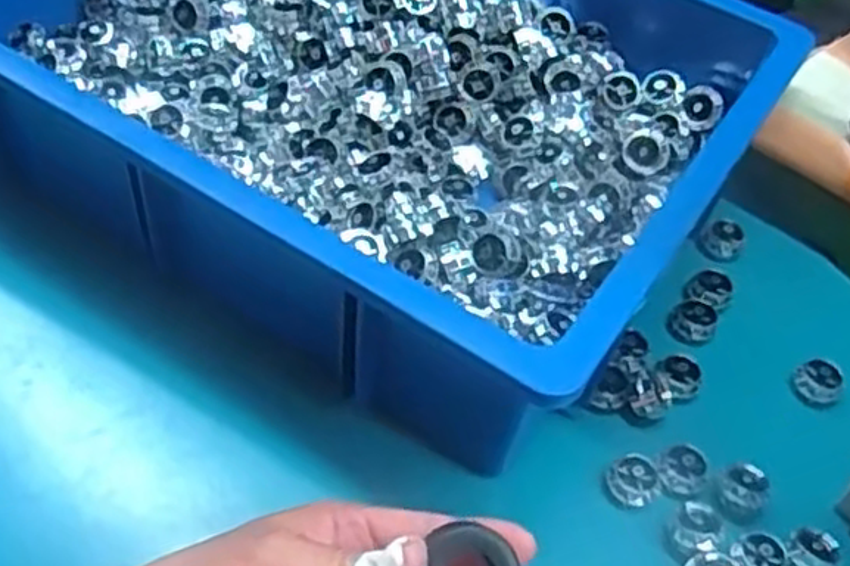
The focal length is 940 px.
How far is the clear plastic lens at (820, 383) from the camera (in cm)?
50.7
